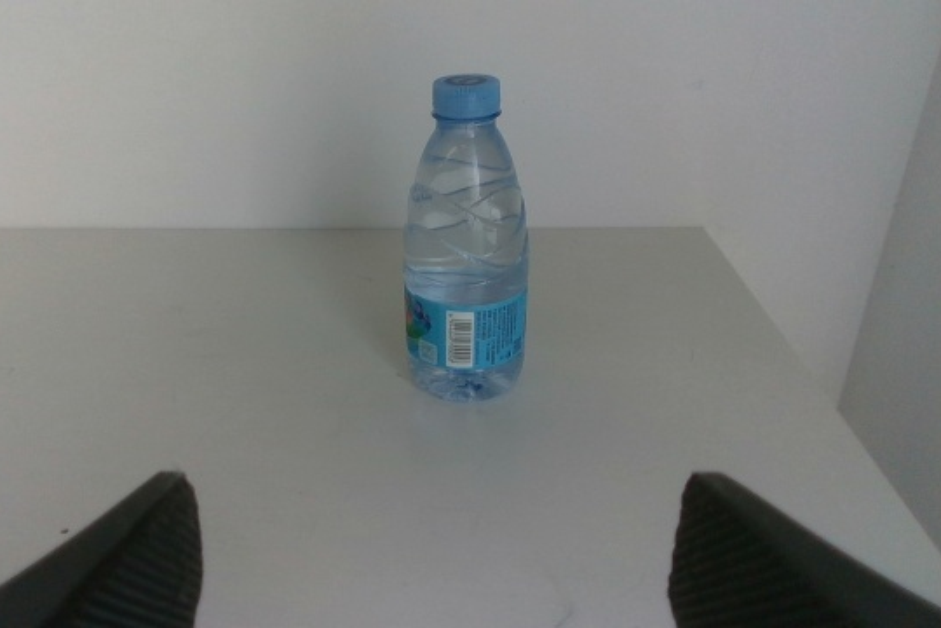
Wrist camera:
In the tool frame, the cap near (466, 93) is offset from the fingertips by 0.023 m to the right, 0.045 m up and 0.259 m forward.
To line the gripper up with the label near (462, 337), it needs to move 0.025 m to the right.
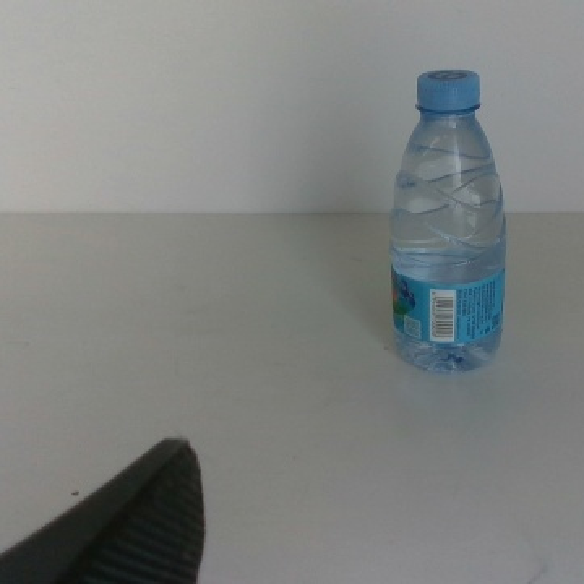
In the tool frame, the blue cap near (446, 88) is offset from the fingertips by 0.022 m to the right, 0.044 m up and 0.260 m forward.
To line the gripper up with the bottle near (446, 213), it needs to move 0.023 m to the right.
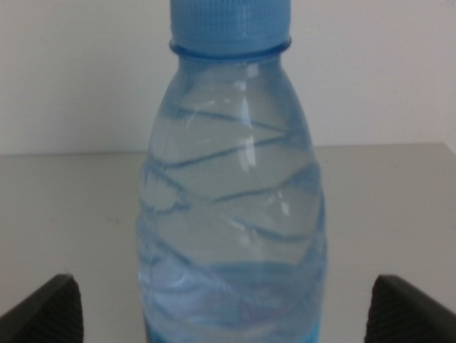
In the tool frame, the blue cap near (227, 22) is offset from the fingertips by 0.012 m to the right, 0.061 m up and 0.252 m forward.
